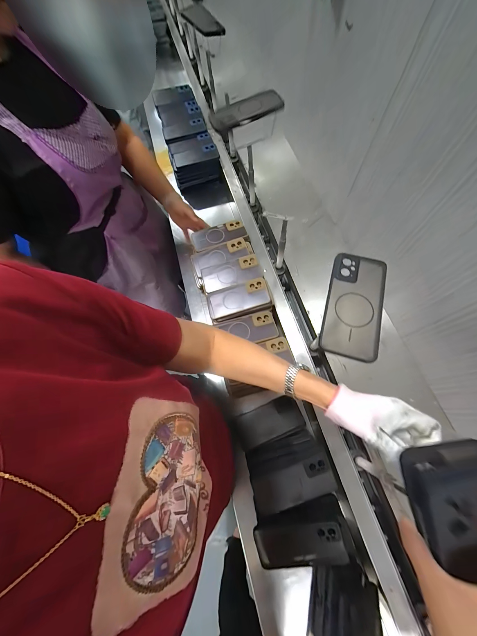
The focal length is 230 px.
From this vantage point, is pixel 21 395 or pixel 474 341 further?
pixel 474 341

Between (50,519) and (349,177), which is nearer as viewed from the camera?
(50,519)

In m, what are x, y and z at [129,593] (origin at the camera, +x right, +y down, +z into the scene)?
(-0.080, 0.201, 0.167)

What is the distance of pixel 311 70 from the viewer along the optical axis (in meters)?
0.640

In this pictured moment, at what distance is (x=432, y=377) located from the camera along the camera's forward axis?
508 millimetres

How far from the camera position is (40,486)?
0.139 m

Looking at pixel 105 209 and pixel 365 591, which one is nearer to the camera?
pixel 365 591

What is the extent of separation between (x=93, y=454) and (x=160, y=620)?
5.79 inches

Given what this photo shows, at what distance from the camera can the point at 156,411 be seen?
22.5 centimetres

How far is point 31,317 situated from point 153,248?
0.665 m

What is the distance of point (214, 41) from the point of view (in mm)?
706

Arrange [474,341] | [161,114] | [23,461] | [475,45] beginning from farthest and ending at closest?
[161,114], [474,341], [475,45], [23,461]

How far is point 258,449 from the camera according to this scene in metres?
0.540

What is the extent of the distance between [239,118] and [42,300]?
0.556 metres

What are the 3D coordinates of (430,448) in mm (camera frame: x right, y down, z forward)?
(184, 125, 219)

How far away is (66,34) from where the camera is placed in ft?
3.178

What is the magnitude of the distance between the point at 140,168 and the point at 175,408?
846 mm

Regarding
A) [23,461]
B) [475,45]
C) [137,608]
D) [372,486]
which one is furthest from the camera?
[372,486]

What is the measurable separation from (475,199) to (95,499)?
57.9cm

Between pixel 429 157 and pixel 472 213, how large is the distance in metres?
0.124

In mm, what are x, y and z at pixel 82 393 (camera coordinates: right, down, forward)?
(-119, 58, 176)

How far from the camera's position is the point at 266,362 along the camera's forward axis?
1.159ft

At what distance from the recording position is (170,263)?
83.6 cm
